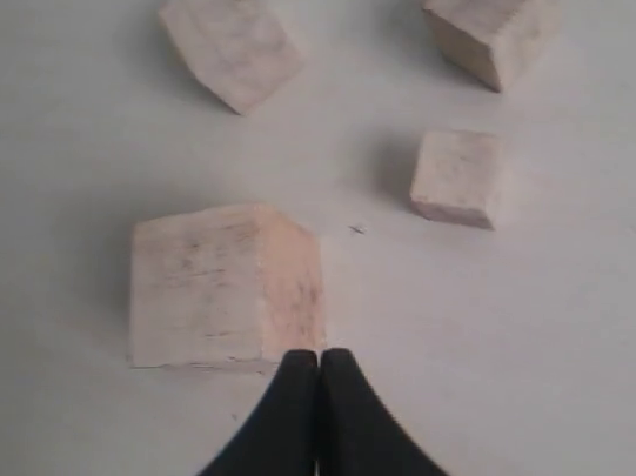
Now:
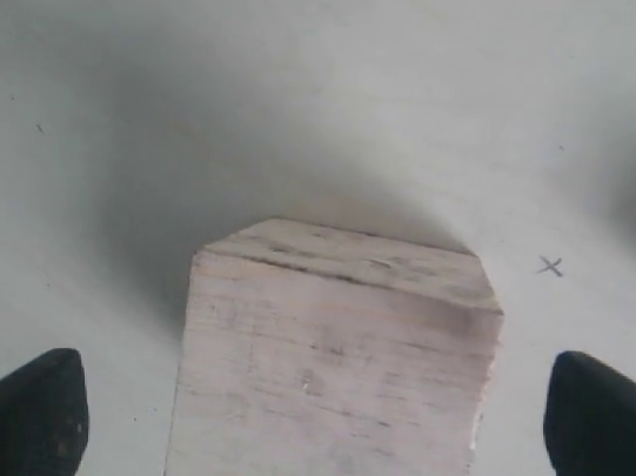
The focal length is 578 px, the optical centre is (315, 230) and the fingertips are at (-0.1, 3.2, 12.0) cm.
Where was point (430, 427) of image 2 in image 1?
[240, 263]
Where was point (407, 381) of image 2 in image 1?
[227, 245]
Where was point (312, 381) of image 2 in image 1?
[187, 264]
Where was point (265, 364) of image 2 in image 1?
[166, 264]
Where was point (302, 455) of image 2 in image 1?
[189, 303]
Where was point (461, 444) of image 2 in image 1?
[254, 265]
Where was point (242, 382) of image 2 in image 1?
[158, 277]
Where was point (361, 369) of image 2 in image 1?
[206, 248]
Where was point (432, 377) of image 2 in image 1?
[236, 239]
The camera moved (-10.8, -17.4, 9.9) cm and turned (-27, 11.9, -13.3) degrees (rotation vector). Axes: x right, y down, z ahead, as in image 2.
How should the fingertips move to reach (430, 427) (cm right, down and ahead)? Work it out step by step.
Same point in image 1: (240, 263)
Lens distortion: small
Without the rotation = (240, 263) rotated by (27, -11.9, 13.3) degrees = (126, -67)
Disparity in y = -67 - 427 = -494 px
Pixels from centre = -67 - 230 = -297 px
Depth = (focal length × move down - pixels from centre × move ahead) / disparity = (578 × (-17.4) - (-297) × 9.9) / (-494) = (-10057.2 - (-2940.3)) / (-494) = -7116.9 / (-494) = 14.4 cm
Right of the camera = (x - centre x) × depth / focal length = (430 - 315) × 14.4 / 578 = 2.9 cm
Down from the camera = (y - centre y) × depth / focal length = (427 - 230) × 14.4 / 578 = 4.9 cm
From the fingertips = (right, down, depth) - fingertips = (2.9, 4.9, 14.4) - (-0.1, 3.2, 12.0) = (3.0, 1.7, 2.4) cm
Between the fingers? no
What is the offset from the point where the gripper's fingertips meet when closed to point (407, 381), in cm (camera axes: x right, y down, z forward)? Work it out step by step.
Same point in image 1: (227, 245)
Lens distortion: small
Without the rotation = (227, 245) rotated by (27, -11.9, 13.3) degrees = (113, -95)
Disparity in y = -95 - 381 = -476 px
Pixels from centre = -95 - 230 = -325 px
Depth = (focal length × move down - pixels from centre × move ahead) / disparity = (578 × (-17.4) - (-325) × 9.9) / (-476) = (-10057.2 - (-3217.5)) / (-476) = -6839.7 / (-476) = 14.4 cm
Right of the camera = (x - centre x) × depth / focal length = (407 - 315) × 14.4 / 578 = 2.3 cm
Down from the camera = (y - centre y) × depth / focal length = (381 - 230) × 14.4 / 578 = 3.8 cm
From the fingertips = (right, down, depth) - fingertips = (2.3, 3.8, 14.4) - (-0.1, 3.2, 12.0) = (2.4, 0.6, 2.4) cm
Between the fingers? no
